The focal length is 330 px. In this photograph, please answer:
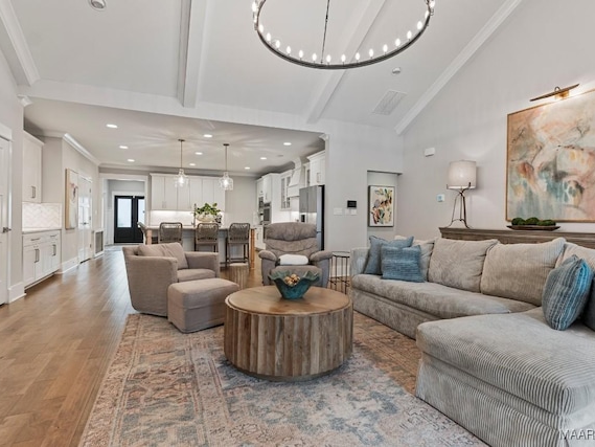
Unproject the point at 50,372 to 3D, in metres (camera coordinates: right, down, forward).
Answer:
(-1.69, 1.02, 2.20)

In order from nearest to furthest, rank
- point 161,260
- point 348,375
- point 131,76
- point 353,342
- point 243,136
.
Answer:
point 348,375, point 353,342, point 161,260, point 131,76, point 243,136

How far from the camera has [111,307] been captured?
381cm

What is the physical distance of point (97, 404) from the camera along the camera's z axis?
1.81m

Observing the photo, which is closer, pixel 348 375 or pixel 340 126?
pixel 348 375

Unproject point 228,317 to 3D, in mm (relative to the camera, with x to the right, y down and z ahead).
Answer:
(-490, 665, 2292)

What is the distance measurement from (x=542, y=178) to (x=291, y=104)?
3614 millimetres

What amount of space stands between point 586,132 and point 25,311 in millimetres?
6539

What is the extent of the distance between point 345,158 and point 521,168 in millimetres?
2680

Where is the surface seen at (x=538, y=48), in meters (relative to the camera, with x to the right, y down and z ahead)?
(3.01, -2.19, 4.13)

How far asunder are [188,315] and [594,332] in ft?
9.41

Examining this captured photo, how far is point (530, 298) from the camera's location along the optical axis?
8.25 ft

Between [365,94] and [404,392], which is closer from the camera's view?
[404,392]

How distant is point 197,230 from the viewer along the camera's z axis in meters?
6.41

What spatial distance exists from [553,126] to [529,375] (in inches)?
147

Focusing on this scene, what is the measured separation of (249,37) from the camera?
3989 millimetres

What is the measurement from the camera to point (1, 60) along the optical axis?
3693mm

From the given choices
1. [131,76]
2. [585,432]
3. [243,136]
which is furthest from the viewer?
[243,136]

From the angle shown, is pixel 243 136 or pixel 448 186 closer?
pixel 448 186

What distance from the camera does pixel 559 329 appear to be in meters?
1.83

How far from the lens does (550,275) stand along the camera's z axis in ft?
6.61

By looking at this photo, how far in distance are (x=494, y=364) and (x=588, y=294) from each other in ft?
2.75

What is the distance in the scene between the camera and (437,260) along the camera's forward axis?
135 inches
